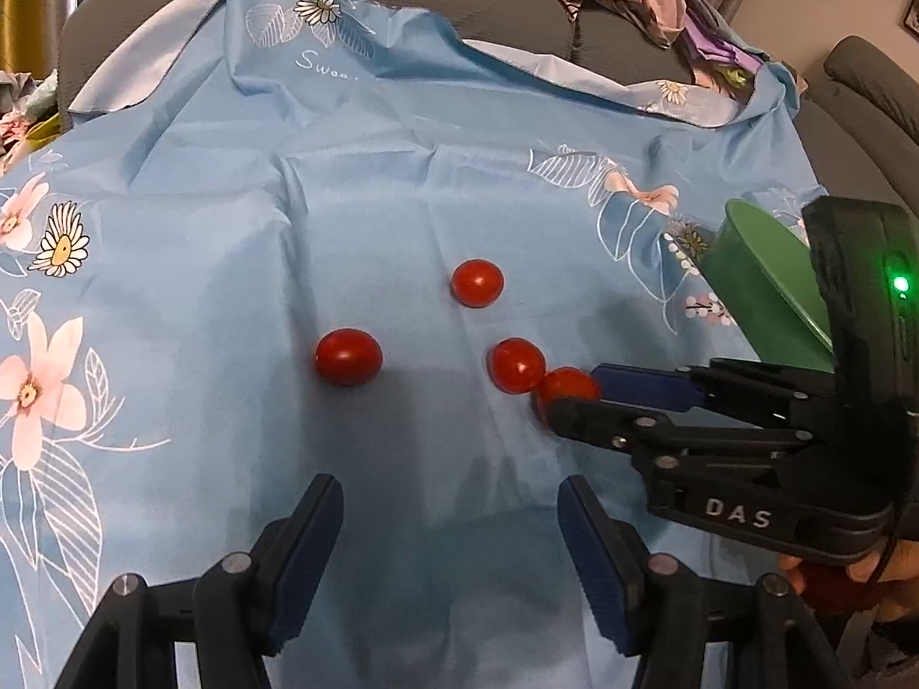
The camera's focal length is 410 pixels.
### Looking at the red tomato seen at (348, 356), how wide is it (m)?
0.030 metres

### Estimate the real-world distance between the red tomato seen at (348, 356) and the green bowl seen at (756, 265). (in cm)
26.9 centimetres

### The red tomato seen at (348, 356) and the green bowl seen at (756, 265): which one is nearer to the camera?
the red tomato

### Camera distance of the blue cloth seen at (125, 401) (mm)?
146 millimetres

